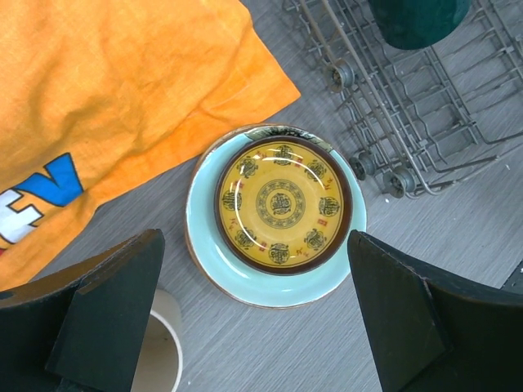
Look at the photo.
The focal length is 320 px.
**From the middle of the image, which direction, left or right, should a sideways sweep go so that it meets the beige cup on its way to the border?**
left

**To guard the dark teal mug against a sideways collision with the beige cup, on which side of the dark teal mug should a bumper go, left or right?**
left

**In photo terms, if a rope tied to the dark teal mug is pulled rightwards, does the dark teal mug move toward the centre or away from the centre?**
away from the centre

**Sliding a ruler held flat across the picture from its top edge downward, which of the dark teal mug or the beige cup does the ruler reach first?**
the dark teal mug

